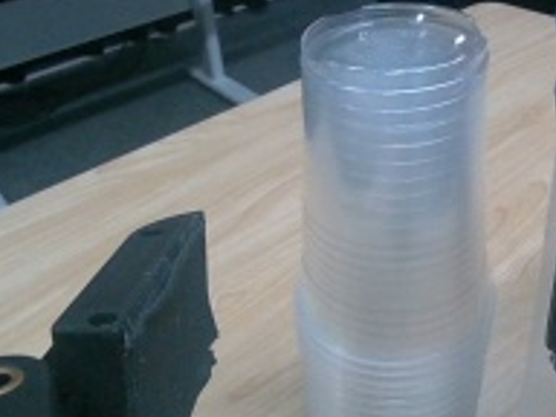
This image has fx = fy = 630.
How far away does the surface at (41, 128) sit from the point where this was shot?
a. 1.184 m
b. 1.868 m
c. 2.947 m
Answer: b
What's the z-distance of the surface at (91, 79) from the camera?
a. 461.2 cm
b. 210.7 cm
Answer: b
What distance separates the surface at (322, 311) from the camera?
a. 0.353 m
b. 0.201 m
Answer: b
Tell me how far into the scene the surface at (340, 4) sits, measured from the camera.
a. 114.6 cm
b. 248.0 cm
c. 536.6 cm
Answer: b
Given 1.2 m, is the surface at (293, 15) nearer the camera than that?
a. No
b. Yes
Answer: a
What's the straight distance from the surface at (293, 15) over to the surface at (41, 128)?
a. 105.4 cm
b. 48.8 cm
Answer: a
